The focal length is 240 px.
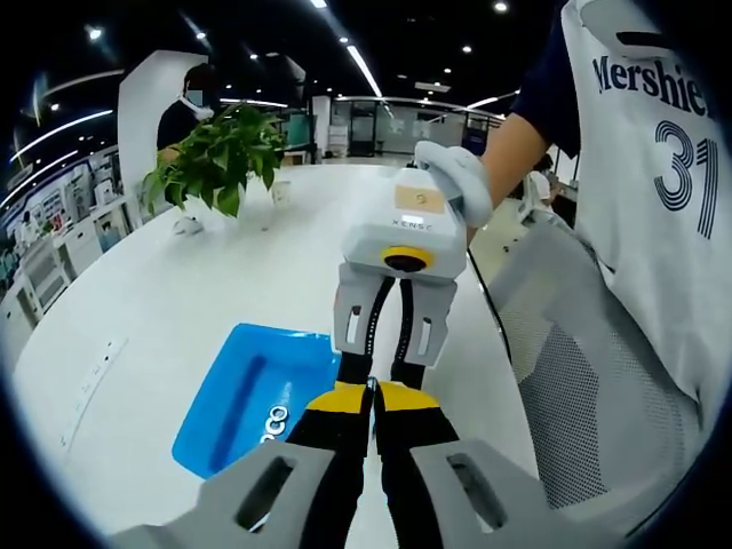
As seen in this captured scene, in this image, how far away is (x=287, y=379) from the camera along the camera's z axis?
23.6 centimetres

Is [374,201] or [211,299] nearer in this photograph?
[374,201]

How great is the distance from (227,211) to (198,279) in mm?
181

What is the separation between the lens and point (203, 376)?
0.22 m

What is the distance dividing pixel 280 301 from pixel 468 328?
10.97 inches

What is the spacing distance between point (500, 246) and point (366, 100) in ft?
16.98

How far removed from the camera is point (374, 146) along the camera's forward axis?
5.63 meters

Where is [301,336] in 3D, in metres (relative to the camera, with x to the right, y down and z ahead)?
(-0.067, 0.060, 0.227)

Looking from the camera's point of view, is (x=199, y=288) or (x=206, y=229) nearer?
(x=199, y=288)

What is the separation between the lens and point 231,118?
0.43m

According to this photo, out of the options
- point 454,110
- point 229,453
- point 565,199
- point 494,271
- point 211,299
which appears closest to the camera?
point 229,453

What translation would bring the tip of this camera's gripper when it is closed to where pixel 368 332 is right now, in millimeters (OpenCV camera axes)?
(-4, -18, 53)

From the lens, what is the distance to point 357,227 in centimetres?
12.7

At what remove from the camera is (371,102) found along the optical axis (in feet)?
16.49

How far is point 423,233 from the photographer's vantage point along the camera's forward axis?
4.74 inches

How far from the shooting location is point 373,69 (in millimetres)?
3818

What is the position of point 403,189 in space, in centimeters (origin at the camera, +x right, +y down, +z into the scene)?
(1.9, -4.8, 12.9)

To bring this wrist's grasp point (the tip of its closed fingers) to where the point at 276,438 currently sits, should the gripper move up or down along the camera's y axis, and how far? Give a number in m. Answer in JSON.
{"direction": "down", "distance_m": 0.093}

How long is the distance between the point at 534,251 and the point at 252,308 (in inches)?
17.51

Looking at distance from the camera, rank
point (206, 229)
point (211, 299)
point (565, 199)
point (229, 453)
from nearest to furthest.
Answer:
point (229, 453)
point (211, 299)
point (206, 229)
point (565, 199)

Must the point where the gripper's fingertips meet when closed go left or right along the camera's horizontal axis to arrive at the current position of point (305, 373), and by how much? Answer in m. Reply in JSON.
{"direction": "left", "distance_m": 0.074}

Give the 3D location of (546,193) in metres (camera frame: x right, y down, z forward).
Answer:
(1.597, -0.740, 1.663)

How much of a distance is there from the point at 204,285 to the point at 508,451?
0.51 m

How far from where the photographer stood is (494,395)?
0.22m

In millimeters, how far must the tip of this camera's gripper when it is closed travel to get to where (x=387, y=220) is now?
88

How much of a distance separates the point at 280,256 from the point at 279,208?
33.2 centimetres
